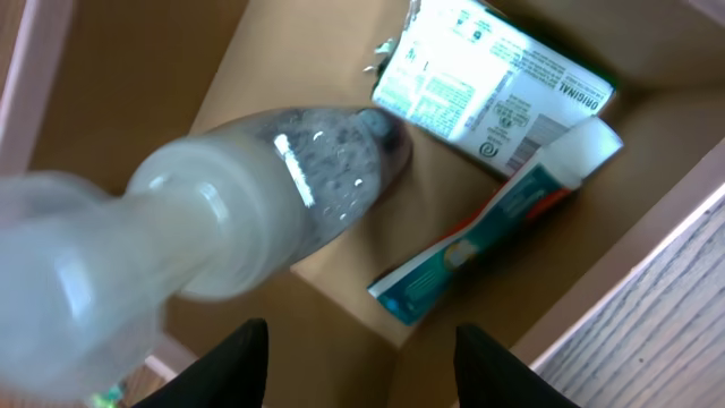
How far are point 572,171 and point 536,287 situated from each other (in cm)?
5.3

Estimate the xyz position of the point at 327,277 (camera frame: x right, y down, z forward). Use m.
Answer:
(-0.022, 0.044, 0.225)

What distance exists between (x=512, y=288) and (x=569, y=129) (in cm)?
7.0

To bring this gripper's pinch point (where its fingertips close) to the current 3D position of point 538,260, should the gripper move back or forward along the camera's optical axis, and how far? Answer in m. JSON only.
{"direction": "forward", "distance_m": 0.047}

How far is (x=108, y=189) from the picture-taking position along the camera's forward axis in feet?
0.587

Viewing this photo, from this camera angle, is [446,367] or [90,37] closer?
[90,37]

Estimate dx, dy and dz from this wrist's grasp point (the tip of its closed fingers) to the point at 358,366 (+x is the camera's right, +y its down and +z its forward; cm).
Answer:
(-0.2, 5.2, 10.0)

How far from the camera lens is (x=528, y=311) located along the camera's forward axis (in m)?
0.124

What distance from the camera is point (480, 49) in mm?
149

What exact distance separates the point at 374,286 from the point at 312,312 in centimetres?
3.9

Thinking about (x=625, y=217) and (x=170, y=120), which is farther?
(x=170, y=120)

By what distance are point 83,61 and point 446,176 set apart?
16.0cm

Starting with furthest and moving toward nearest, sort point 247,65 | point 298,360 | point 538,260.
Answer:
point 247,65 → point 298,360 → point 538,260

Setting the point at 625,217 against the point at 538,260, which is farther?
the point at 538,260

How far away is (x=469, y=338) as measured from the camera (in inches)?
3.30

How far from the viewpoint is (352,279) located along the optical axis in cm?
22.1

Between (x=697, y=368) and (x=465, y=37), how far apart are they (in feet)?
0.675

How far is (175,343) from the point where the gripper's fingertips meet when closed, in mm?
91

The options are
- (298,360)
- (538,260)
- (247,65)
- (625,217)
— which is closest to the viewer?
(625,217)

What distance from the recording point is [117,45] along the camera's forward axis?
13.7 centimetres

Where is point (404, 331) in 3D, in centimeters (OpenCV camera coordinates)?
(2.5, 7.6, 22.2)

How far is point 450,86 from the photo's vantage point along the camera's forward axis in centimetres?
15.5

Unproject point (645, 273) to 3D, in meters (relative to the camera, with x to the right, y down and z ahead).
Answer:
(0.141, 0.034, 0.183)

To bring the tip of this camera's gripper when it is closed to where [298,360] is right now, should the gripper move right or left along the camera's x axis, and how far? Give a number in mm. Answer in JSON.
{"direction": "left", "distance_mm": 30}

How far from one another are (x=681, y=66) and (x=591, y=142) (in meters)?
0.040

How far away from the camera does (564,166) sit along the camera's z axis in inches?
5.93

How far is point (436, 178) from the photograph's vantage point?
19.4cm
